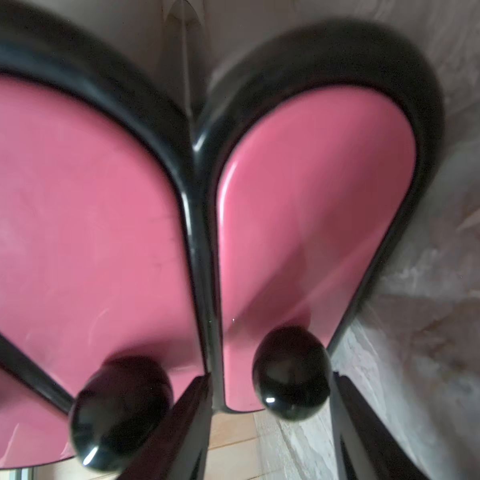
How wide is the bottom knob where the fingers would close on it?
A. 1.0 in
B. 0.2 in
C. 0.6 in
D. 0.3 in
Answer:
A
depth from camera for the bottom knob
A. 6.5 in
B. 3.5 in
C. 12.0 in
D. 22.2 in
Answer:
B
